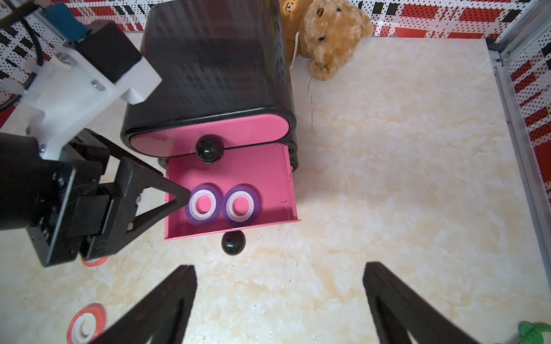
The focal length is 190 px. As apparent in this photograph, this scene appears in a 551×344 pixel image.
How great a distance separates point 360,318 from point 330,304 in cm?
4.4

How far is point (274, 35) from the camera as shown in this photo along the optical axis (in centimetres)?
25.3

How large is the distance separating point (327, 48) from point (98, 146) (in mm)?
390

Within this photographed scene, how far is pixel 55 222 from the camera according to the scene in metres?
0.127

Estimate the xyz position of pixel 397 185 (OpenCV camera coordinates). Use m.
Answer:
(0.211, 0.027, 0.339)

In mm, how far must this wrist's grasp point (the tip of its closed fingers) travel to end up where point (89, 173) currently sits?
142

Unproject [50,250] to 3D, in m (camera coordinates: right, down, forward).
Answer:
(-0.145, 0.049, 0.123)

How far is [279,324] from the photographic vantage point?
28.5 cm

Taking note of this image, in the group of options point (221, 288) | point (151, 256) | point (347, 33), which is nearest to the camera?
point (221, 288)

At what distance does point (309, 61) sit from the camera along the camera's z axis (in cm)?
45.6

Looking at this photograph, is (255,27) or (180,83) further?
(255,27)

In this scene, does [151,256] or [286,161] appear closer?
[286,161]

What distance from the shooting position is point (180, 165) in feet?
0.890

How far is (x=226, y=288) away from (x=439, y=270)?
327mm

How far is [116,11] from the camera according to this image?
1.797ft

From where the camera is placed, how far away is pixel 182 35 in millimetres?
251

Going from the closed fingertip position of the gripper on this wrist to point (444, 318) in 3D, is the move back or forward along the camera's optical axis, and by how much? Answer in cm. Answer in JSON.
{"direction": "back", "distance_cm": 3.2}

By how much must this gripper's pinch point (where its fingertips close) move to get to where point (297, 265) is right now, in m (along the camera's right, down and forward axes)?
(0.033, 0.093, 0.216)

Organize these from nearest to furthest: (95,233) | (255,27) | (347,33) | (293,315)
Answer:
1. (95,233)
2. (255,27)
3. (293,315)
4. (347,33)

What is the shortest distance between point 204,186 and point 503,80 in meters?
0.622

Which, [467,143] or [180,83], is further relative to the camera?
[467,143]

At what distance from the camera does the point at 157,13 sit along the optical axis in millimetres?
274

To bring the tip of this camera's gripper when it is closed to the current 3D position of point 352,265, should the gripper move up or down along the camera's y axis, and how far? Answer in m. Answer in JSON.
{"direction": "down", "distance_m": 0.089}

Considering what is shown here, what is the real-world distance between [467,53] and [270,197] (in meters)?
0.539

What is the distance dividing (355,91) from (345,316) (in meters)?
0.389

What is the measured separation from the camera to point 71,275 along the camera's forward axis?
33.8cm

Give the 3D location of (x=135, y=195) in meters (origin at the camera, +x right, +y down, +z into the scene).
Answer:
(-0.115, 0.020, 0.157)
